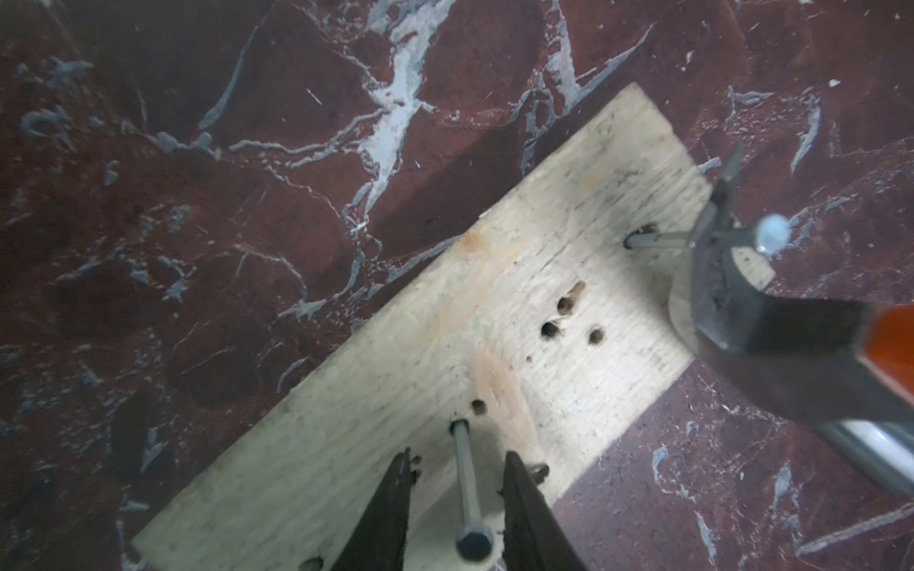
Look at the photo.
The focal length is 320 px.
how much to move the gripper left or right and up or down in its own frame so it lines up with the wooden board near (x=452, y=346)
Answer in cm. left 0.1 cm; up 2.7 cm
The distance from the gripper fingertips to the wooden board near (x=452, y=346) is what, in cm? about 3.3 cm
